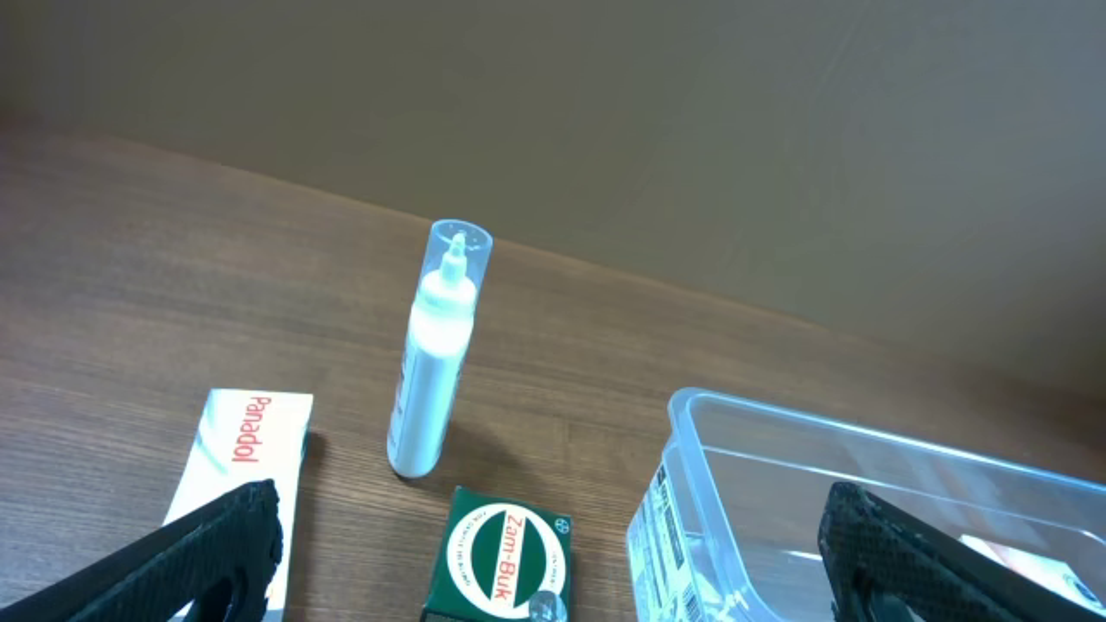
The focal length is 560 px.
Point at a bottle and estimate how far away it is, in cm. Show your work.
Pixel: (432, 353)
Edge pixels: (404, 342), (465, 356)
Apparent size = √((465 − 404)² + (356 − 342)²) = 63 px
True size ≈ 3.0 cm
Distance = focal length × true size ÷ apparent size = 560 × 3.0 ÷ 63 = 26.7 cm
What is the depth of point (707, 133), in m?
0.566
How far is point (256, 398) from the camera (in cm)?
28.4
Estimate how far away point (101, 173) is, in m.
0.482
